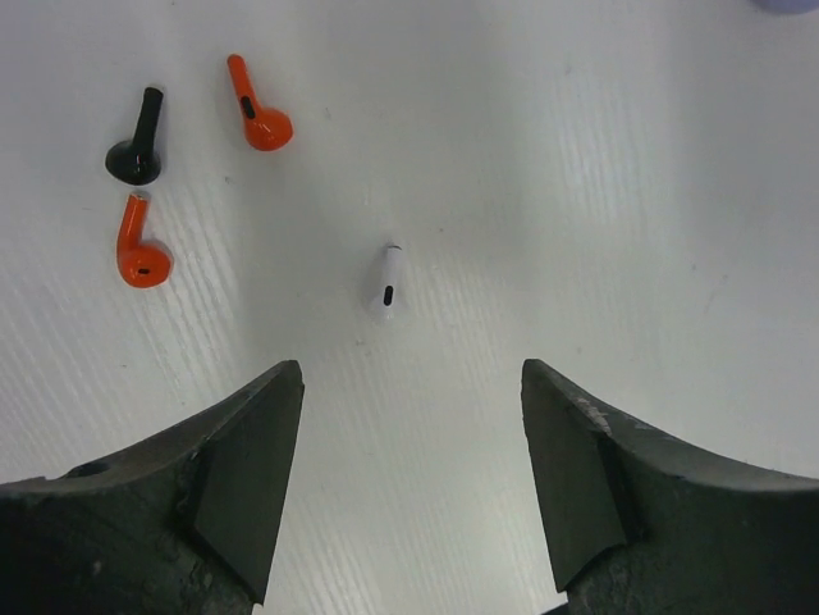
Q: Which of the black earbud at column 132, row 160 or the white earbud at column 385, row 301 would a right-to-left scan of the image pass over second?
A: the black earbud
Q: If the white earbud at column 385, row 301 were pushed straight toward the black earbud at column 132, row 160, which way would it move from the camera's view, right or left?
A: left
